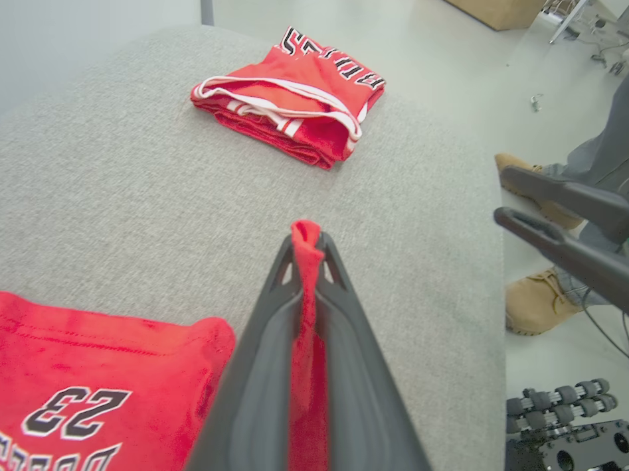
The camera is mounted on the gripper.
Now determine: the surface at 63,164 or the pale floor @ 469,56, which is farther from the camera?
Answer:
pale floor @ 469,56
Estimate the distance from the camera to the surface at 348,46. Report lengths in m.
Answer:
1.507
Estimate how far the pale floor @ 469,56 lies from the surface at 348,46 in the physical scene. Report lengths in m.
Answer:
0.712
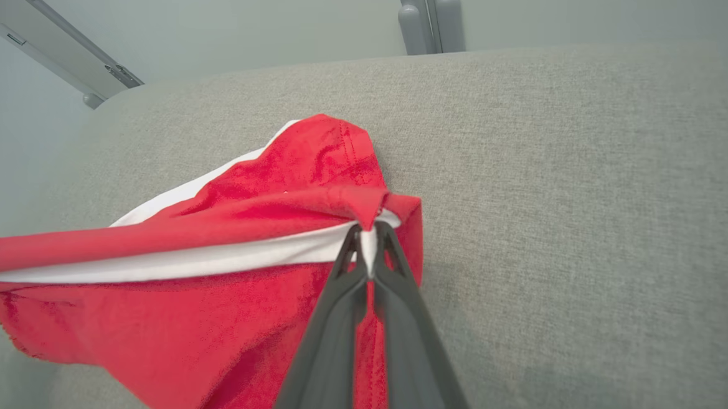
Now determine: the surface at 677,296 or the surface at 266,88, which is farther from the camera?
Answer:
surface at 266,88
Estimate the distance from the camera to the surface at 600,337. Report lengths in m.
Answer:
0.136
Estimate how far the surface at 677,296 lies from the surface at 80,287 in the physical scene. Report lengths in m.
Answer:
0.322
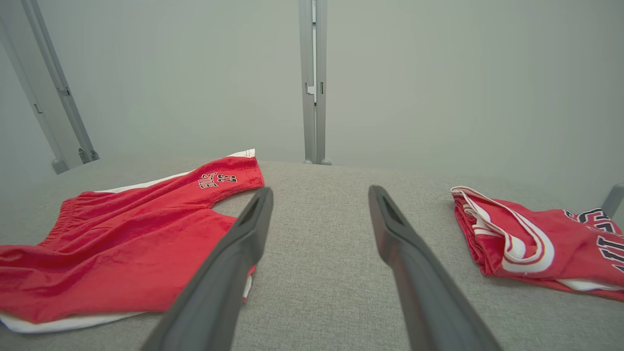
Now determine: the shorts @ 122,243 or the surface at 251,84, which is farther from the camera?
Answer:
surface at 251,84
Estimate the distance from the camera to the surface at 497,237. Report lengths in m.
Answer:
0.262
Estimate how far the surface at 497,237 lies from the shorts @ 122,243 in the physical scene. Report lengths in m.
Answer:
0.436
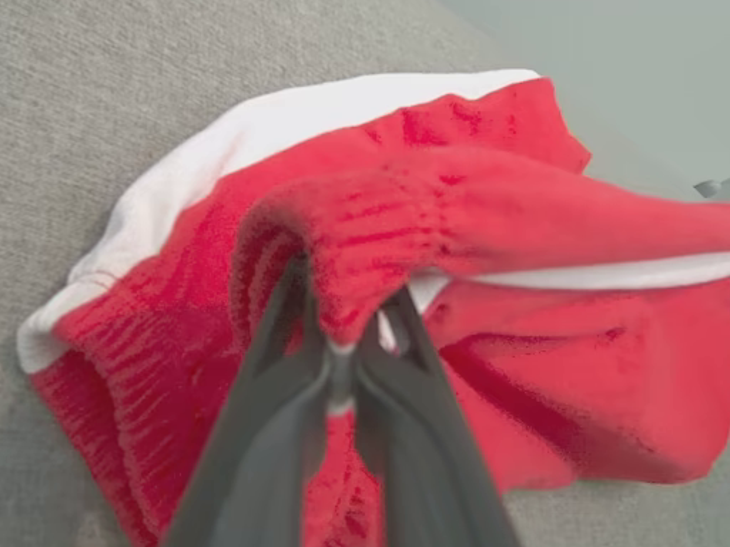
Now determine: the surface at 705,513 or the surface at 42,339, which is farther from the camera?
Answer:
surface at 705,513
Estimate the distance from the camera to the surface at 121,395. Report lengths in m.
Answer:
0.153
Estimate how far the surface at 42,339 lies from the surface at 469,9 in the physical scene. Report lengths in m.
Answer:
0.760
